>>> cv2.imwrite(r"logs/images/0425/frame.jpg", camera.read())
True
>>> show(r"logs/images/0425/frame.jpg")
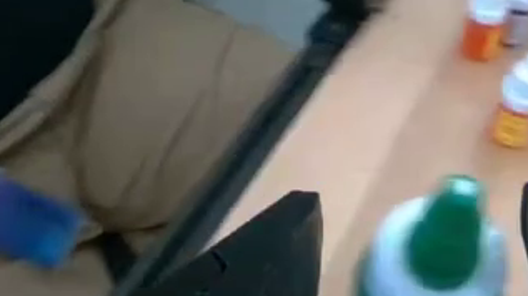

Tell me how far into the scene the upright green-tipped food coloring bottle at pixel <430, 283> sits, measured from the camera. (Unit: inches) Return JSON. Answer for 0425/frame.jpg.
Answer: {"answer_in": 3.9}
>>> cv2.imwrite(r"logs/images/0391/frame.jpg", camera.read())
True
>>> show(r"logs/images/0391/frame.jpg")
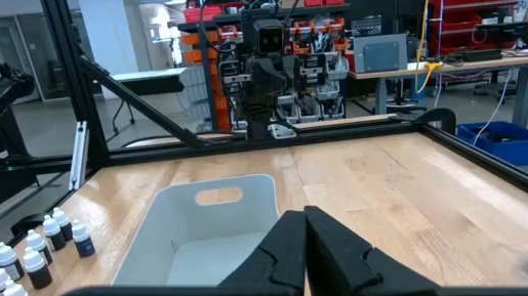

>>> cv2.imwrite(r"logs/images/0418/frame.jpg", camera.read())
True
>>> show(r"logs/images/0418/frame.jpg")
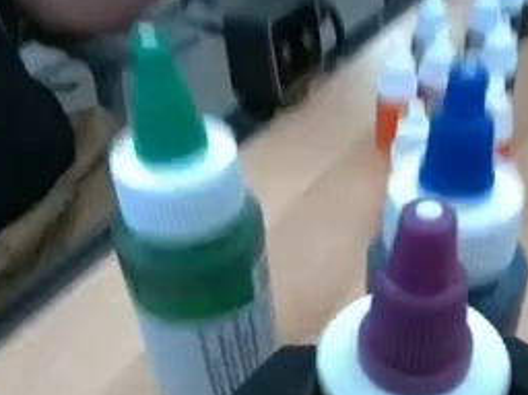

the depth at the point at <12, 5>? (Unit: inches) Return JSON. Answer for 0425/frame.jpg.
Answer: {"answer_in": 19.5}
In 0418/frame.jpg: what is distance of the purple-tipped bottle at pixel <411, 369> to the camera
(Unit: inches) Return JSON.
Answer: {"answer_in": 3.1}
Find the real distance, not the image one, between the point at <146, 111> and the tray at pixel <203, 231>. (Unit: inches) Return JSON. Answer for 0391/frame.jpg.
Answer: {"answer_in": 15.1}
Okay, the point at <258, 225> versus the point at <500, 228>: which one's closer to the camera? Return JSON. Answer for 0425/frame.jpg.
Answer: {"answer": "point at <258, 225>"}
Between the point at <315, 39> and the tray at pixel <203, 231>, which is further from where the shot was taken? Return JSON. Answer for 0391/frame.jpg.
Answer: {"answer": "point at <315, 39>"}
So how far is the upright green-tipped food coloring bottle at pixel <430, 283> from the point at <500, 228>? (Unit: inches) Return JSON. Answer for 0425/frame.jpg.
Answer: {"answer_in": 4.8}
